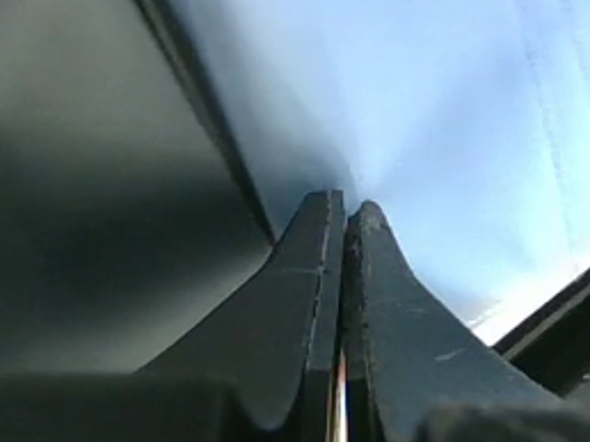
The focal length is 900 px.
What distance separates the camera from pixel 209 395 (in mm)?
36

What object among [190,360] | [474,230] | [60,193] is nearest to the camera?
[190,360]

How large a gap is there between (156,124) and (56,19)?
2.1cm

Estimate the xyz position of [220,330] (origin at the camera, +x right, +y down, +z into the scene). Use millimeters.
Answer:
(-7, 11, 92)

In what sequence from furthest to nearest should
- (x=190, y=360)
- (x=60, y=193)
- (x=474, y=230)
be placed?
(x=474, y=230), (x=60, y=193), (x=190, y=360)

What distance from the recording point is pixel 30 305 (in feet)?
0.437

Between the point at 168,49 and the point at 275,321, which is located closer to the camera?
the point at 275,321

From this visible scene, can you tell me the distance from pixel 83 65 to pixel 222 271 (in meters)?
0.040

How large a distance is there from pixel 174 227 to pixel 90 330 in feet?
0.065

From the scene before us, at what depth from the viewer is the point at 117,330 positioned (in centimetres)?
14.1

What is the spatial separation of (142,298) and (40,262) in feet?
0.057

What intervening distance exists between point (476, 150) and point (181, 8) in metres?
0.055

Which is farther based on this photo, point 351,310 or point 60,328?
point 60,328

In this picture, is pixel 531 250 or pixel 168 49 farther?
pixel 531 250

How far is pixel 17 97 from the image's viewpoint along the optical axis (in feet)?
0.406

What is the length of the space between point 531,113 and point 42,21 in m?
0.081

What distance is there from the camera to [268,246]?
14.8 cm

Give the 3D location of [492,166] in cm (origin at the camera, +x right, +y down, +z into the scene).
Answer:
(3.4, -0.9, 15.2)

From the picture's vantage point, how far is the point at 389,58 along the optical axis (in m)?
0.137

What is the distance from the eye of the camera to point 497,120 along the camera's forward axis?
14.8 cm

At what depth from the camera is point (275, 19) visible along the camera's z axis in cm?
12.9

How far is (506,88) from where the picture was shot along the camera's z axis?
14.7 cm

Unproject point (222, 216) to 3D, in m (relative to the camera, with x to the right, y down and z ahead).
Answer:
(-0.011, -0.001, 0.143)
